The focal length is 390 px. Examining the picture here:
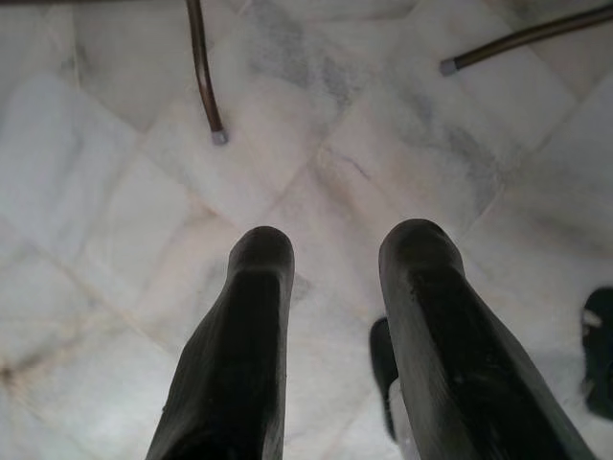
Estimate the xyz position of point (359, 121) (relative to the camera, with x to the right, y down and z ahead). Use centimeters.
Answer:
(8.0, -17.5, 63.2)

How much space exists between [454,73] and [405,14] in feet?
0.418

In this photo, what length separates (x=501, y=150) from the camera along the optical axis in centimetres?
60.5

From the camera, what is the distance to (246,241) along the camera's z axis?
0.097m

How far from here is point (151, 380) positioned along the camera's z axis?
2.127 ft

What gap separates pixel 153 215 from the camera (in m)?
0.660

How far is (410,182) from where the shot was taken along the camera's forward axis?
24.31 inches

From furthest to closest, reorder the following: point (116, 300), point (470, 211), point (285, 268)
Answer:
point (116, 300), point (470, 211), point (285, 268)

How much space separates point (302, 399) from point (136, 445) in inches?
11.44

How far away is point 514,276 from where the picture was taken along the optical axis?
0.594 meters

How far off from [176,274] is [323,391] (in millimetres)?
303

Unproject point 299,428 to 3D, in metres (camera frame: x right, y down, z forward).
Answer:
(-0.017, 0.312, 0.617)

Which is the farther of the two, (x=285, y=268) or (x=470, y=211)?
(x=470, y=211)

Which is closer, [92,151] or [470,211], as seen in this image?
[470,211]

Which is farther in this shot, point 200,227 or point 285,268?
point 200,227

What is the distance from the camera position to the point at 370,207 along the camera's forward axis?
62.2 cm

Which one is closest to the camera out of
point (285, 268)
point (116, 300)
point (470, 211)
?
point (285, 268)

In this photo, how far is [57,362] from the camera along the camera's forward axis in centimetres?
67.0

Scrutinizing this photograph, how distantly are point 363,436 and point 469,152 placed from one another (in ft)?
1.540

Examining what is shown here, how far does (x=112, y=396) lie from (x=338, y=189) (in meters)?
0.511

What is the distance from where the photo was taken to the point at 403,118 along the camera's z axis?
625 mm

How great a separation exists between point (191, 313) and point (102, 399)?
0.697 feet

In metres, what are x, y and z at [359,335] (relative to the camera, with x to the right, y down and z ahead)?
(0.077, 0.165, 0.613)
